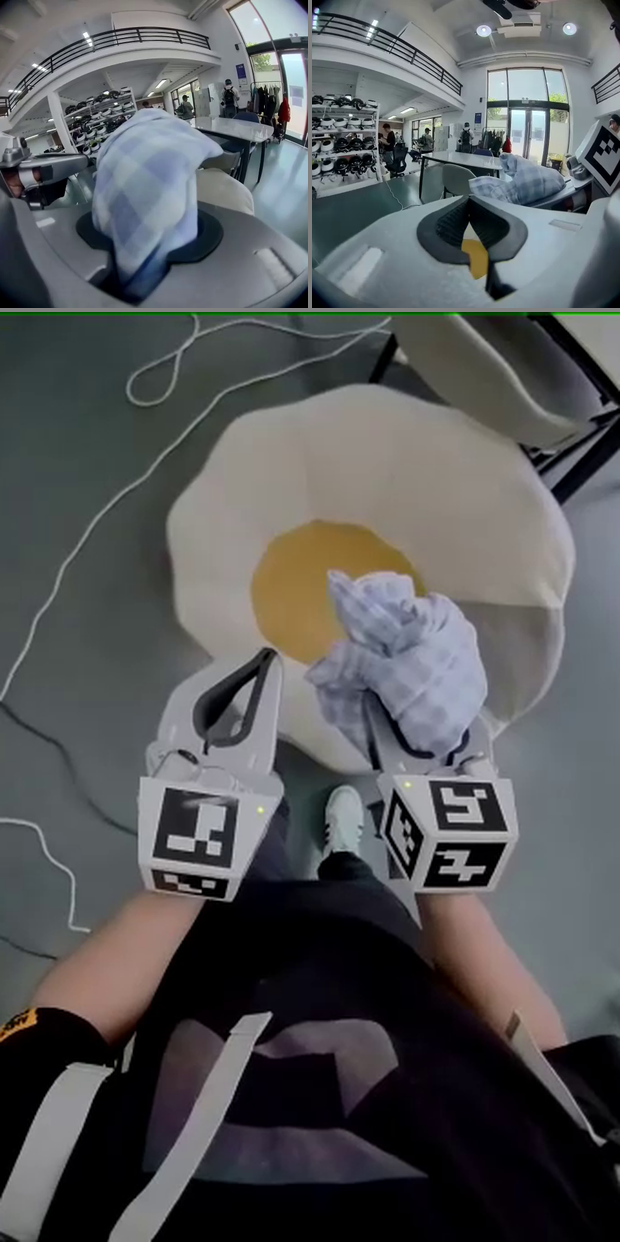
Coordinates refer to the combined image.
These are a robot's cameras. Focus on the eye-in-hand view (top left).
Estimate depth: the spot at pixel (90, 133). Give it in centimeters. 206.4
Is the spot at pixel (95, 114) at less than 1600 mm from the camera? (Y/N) N
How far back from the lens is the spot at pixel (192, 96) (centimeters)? 430.0
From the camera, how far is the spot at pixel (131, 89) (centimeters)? 191.9
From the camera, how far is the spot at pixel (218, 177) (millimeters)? 556
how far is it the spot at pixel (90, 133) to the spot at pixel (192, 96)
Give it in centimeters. 514.4
